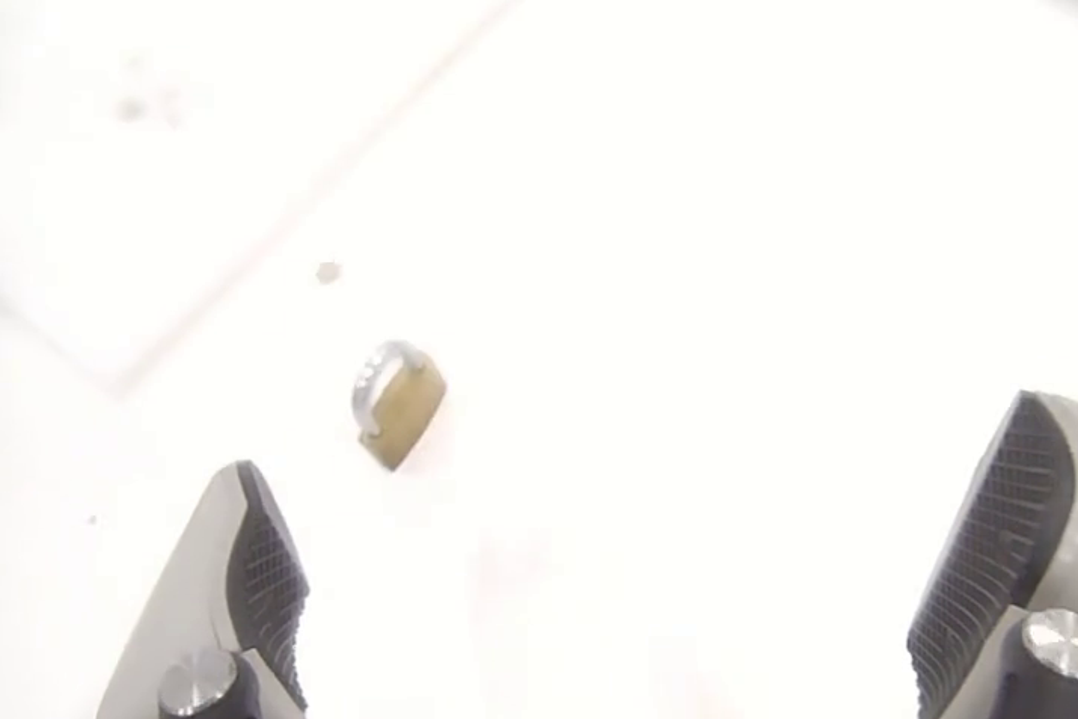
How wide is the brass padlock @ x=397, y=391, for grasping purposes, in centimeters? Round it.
Roughly 3 cm.
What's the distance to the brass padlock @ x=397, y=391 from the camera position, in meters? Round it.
Roughly 0.28 m.
